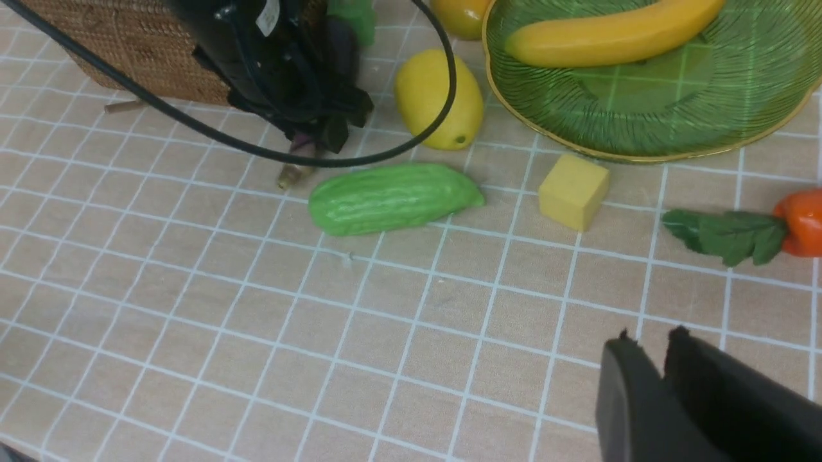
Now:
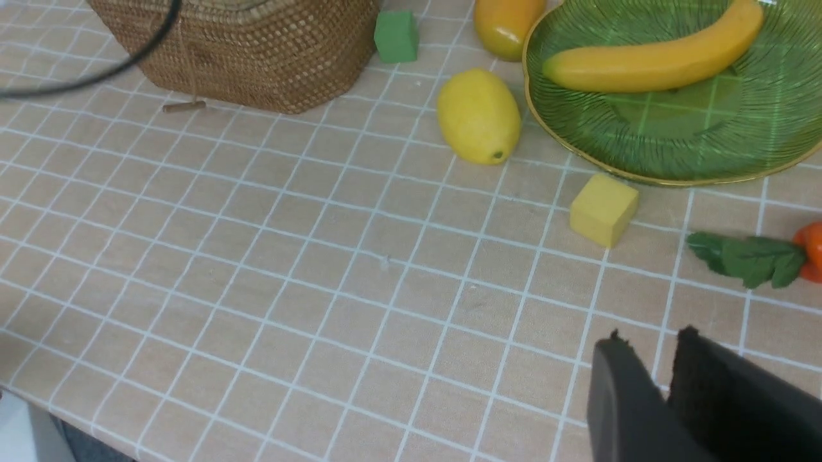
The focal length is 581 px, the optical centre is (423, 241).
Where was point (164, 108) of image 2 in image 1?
[107, 108]
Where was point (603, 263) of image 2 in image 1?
[576, 248]
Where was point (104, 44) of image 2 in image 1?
[44, 44]
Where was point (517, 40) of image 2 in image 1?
[476, 16]
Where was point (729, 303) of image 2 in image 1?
[709, 283]
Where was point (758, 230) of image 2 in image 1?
[736, 204]
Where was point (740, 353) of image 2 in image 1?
[723, 338]
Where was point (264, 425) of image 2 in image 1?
[225, 442]
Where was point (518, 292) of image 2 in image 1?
[489, 284]
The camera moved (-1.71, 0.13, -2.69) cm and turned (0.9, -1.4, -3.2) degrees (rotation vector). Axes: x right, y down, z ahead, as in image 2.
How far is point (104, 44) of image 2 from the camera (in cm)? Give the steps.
Match in image 1: (44, 44)
Lens distortion: small
Corrected for the turn = (44, 44) rotated by (-0.9, 1.4, 3.2) degrees = (77, 37)
Parallax in x = 77 - 104 = -27 px
Pixels from centre = 77 - 423 = -346 px
Depth = (focal length * move right - pixels from centre * move ahead) / parallax = (581 * (-1.71) - (-346) * (-2.69)) / (-27) = (-993.51 - 930.74) / (-27) = -1924.25 / (-27) = 71.3 cm
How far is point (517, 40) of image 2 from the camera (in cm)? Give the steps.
Match in image 1: (476, 16)
Lens distortion: small
Corrected for the turn = (476, 16) rotated by (-0.9, 1.4, 3.2) degrees = (502, 30)
Parallax in x = 502 - 517 = -15 px
Pixels from centre = 502 - 423 = 79 px
Depth = (focal length * move right - pixels from centre * move ahead) / parallax = (581 * (-1.71) - 79 * (-2.69)) / (-15) = (-993.51 - (-212.51)) / (-15) = -781 / (-15) = 52.1 cm
